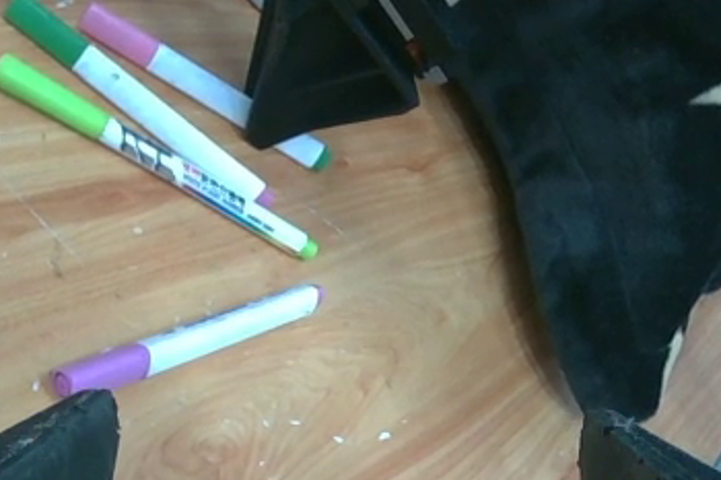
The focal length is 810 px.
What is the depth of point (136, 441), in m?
0.262
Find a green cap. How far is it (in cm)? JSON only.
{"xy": [62, 44], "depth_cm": 30.1}
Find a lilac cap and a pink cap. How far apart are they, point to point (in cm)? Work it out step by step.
Lilac cap: at (122, 365), depth ~ 25.9 cm
Pink cap: at (104, 25), depth ~ 31.8 cm
Gap across the image ~ 13.4 cm
Depth gap = 31.8 - 25.9 = 5.9 cm
Straight-line distance = sqrt(gap across the image**2 + depth gap**2) = sqrt(13.4**2 + 5.9**2) = 14.6 cm
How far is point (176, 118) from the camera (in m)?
0.320
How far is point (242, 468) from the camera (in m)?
0.285
